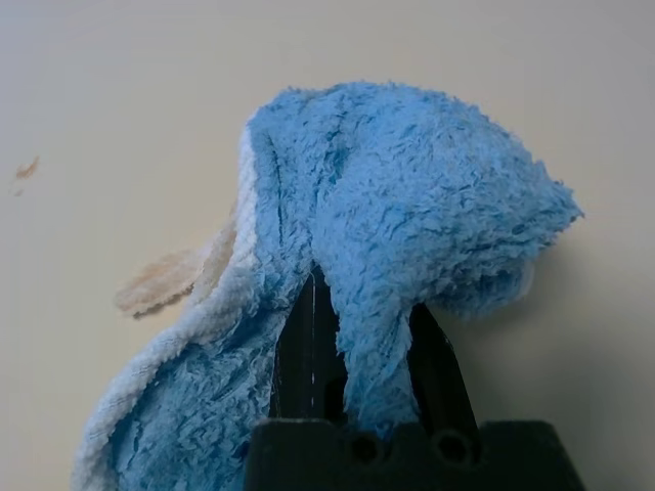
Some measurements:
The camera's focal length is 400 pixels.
Camera-to-pixel column 580, row 228 range in centimeters? Just the number. -> 14.0
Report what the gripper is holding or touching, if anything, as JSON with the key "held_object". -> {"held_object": "fluffy blue cloth with a white edge"}
Seen from the camera, which is farther off, pixel column 438, row 129 or pixel column 209, row 152? -> pixel column 209, row 152
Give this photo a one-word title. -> Cloth
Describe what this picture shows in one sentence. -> A black gripper holds a fluffy blue cloth with a white edge over a pale, plain surface that has a few brownish marks on it.
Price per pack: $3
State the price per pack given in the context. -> $3 per pack
